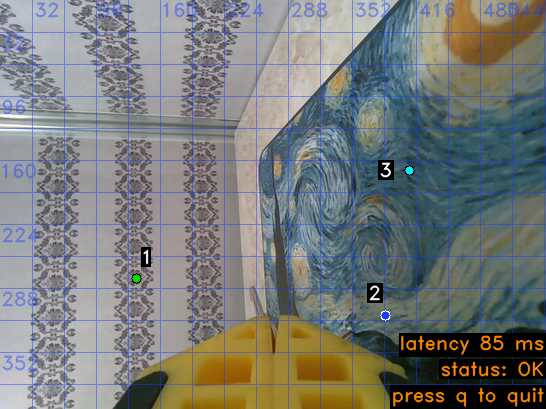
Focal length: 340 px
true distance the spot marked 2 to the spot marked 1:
64 cm
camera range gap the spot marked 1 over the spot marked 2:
56 cm
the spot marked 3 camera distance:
8 cm
